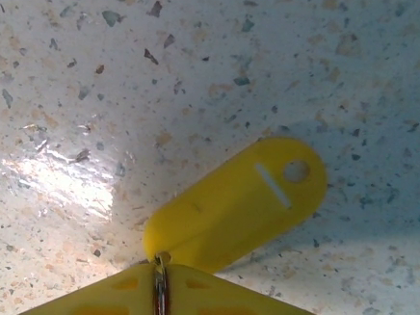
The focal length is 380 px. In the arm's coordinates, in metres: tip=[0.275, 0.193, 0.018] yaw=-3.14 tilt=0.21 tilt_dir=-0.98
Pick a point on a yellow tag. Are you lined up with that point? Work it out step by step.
Yellow tag: pixel (240, 202)
Where the gripper would land: (163, 267)
Offset right in the picture ≈ 0.018 m
Offset up in the picture ≈ 0.020 m
Picture right, in the arm's axes = (cos(yaw), sin(yaw)) = (cos(-3.14), sin(-3.14)) = (-1.000, -0.002)
Picture up, in the arm's axes = (-sin(yaw), cos(yaw)) = (0.002, -1.000)
Move = offset right · picture right + offset up · picture up = 0.018 · (-1.000, -0.002) + 0.020 · (0.002, -1.000) = (-0.018, -0.020) m
New position = tip + move = (0.275, 0.193) + (-0.018, -0.020) = (0.257, 0.173) m
Distance to move = √((-0.018)² + (-0.020)²) = 0.027 m
Lined up (within 0.02 m)? 0.027 ≥ 0.02, so no
